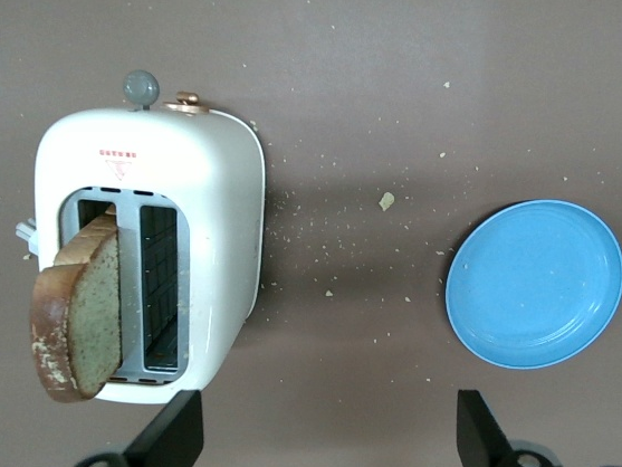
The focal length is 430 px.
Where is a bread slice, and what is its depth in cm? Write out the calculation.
Position in the image: (76, 292)
Opposite edges: (72, 239), (78, 400)
Size in the image = sqrt((78 - 72)^2 + (400 - 239)^2) = 161 px
True size ≈ 10.1 cm
Depth = focal length * true size / size in the image = 430 * 10.1 / 161 = 27.0 cm
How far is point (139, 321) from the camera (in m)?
0.32
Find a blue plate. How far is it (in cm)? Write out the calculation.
Position in the image: (535, 280)
Opposite edges: (470, 348), (600, 219)
Size in the image = sqrt((600 - 470)^2 + (348 - 219)^2) = 183 px
True size ≈ 19.9 cm
Depth = focal length * true size / size in the image = 430 * 19.9 / 183 = 46.8 cm
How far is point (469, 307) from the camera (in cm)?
49.0
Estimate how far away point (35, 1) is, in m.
0.40
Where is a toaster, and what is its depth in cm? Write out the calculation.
Position in the image: (178, 168)
Opposite edges: (100, 109), (222, 360)
Size in the image = sqrt((222 - 100)^2 + (360 - 109)^2) = 279 px
True size ≈ 20.3 cm
Depth = focal length * true size / size in the image = 430 * 20.3 / 279 = 31.3 cm
